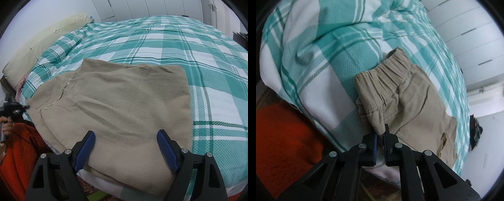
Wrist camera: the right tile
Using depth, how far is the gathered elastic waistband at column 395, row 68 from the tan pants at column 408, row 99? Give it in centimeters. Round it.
about 5 centimeters
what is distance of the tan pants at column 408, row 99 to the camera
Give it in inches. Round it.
about 6 inches
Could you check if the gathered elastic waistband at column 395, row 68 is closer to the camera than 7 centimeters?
no
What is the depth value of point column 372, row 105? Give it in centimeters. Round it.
about 10 centimeters
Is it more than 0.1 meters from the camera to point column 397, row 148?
no
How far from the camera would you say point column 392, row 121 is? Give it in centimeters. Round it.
about 13 centimeters
